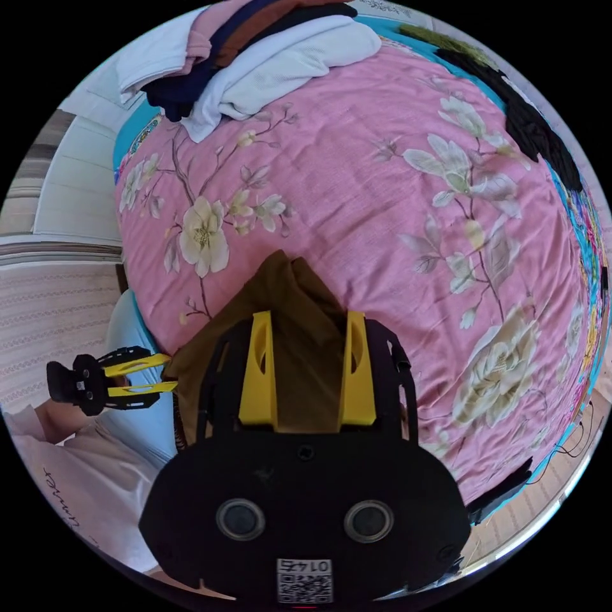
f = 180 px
Find the distance between the surface at (393,170) and the camera.
A. 5.3 in
B. 2.9 in
C. 1.6 in
-> A
What is the depth separation between the surface at (337,180) and the surface at (166,314), the farther of the two?
A. 2.6 in
B. 3.9 in
-> A
What's the camera depth reading for the surface at (439,289)?
A. 2.7 in
B. 5.7 in
C. 11.9 in
D. 1.3 in
-> B
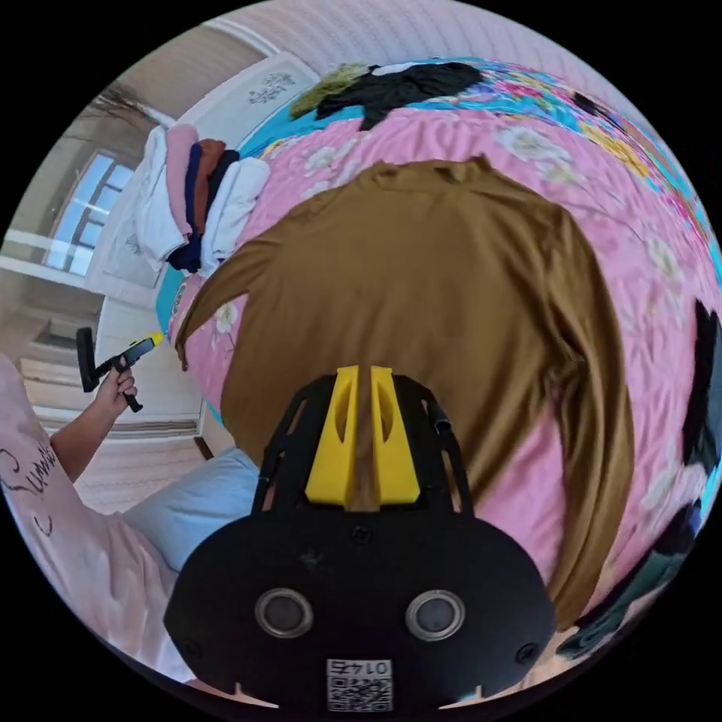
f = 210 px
Find the distance between the surface at (210,335) and the camera.
A. 16.2 in
B. 10.0 in
C. 26.2 in
D. 6.2 in
-> A
What's the camera depth reading for the surface at (266,291)?
A. 99.4 in
B. 12.4 in
C. 49.7 in
D. 24.9 in
-> B
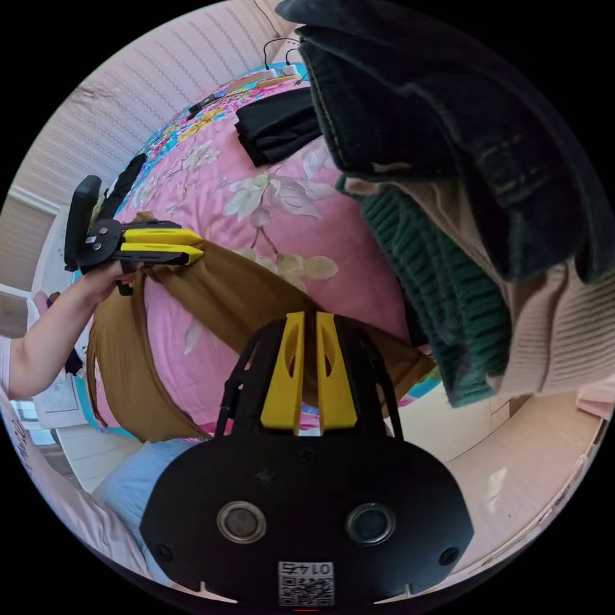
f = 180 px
Find the distance between the surface at (329,300) and the camera.
A. 4.6 in
B. 2.2 in
C. 3.2 in
D. 6.7 in
-> D
What's the camera depth reading for the surface at (150,369)?
A. 9.2 in
B. 5.5 in
C. 15.4 in
D. 3.2 in
-> A
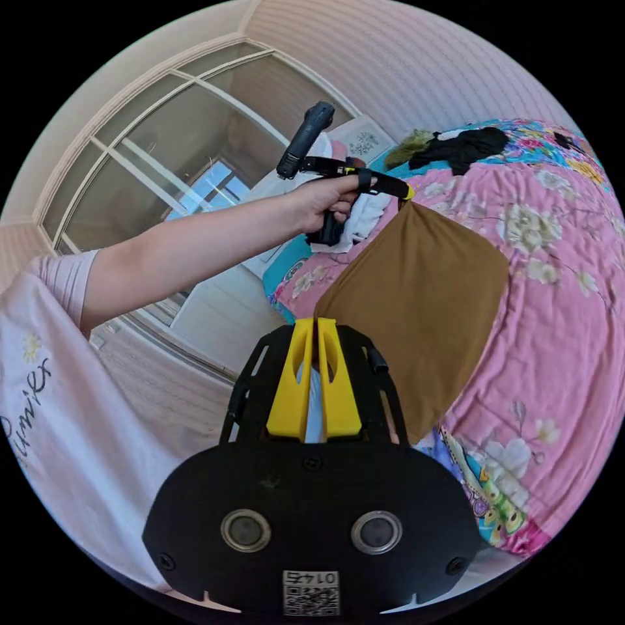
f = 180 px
Find the distance between the surface at (206,378) and the camera.
A. 35.6 in
B. 55.6 in
C. 86.8 in
-> B
What's the camera depth reading for the surface at (411,183)?
A. 21.8 in
B. 34.6 in
-> A
